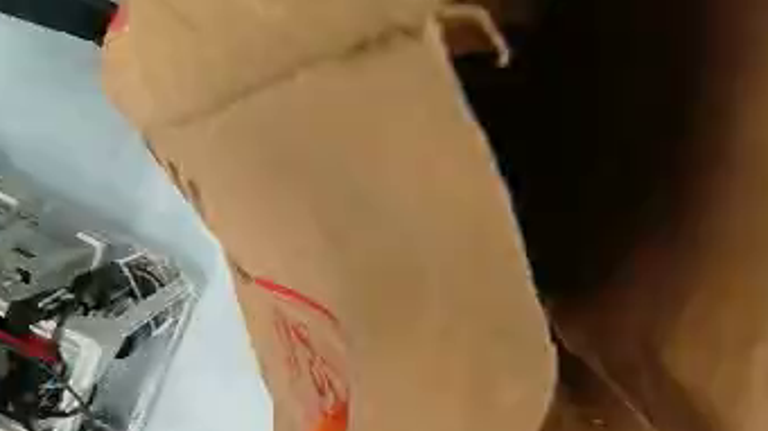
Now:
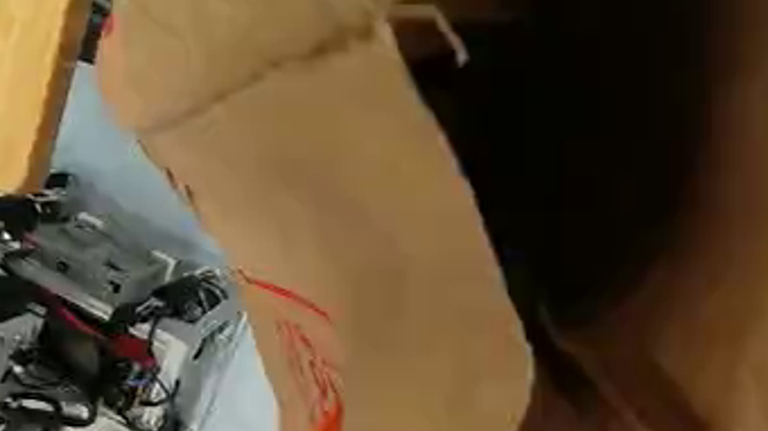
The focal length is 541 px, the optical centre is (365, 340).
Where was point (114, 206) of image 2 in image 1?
[31, 181]
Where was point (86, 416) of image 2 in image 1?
out of view
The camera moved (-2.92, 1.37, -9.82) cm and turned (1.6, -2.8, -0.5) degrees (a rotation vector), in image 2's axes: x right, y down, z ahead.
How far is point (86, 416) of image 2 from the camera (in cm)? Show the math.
In image 1: out of view, so can't triangulate
Depth ≈ 70.6 cm
